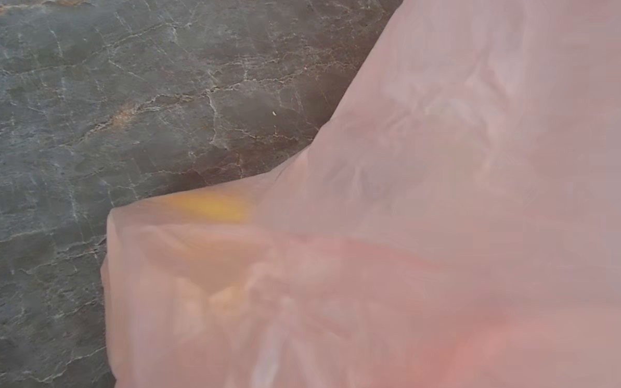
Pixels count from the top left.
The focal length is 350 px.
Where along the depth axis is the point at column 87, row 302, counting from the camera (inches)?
8.6
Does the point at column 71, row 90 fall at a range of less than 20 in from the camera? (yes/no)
yes
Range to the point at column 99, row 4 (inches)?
11.7
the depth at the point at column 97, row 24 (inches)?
11.5
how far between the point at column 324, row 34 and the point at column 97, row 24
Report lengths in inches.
7.2
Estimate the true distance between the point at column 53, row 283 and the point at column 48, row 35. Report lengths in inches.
6.7
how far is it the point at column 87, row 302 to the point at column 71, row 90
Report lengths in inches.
5.6
